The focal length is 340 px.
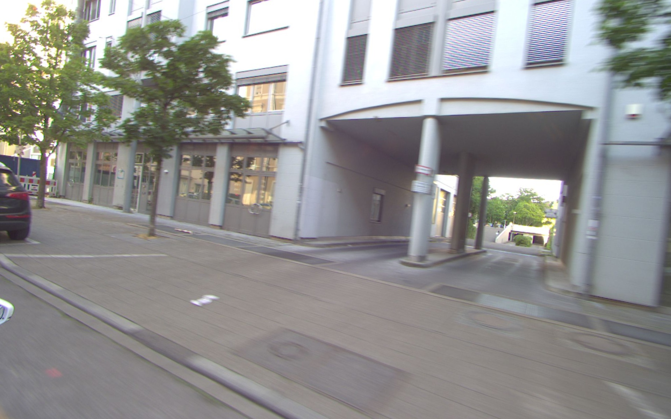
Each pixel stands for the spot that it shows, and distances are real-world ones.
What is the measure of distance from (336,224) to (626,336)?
9847mm

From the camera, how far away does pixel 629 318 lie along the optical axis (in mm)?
6548

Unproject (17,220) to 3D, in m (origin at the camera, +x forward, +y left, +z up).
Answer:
(6.94, 6.44, -0.03)

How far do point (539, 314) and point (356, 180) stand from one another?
9.94 m

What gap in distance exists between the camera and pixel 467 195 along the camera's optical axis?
15126 mm

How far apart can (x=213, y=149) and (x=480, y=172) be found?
547 inches

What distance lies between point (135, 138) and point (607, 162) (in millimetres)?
11243

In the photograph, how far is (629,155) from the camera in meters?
7.63

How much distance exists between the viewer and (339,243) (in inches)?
522

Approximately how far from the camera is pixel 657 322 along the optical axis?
6474 mm

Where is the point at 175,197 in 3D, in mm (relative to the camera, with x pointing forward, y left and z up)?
(15915, 7456, 957)

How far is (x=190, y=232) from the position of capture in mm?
11749

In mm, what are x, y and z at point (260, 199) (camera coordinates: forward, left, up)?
(13129, 2895, 726)

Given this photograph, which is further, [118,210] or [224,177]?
[118,210]

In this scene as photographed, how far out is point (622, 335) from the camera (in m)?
5.29

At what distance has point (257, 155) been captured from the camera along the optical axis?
1327cm

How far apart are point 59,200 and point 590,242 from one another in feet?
81.6

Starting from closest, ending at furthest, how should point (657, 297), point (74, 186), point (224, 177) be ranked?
1. point (657, 297)
2. point (224, 177)
3. point (74, 186)

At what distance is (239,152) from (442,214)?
23.3 metres

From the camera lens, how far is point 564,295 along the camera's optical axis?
8059 millimetres

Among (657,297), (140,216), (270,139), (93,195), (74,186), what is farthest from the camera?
(74,186)

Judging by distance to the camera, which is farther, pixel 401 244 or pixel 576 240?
pixel 401 244
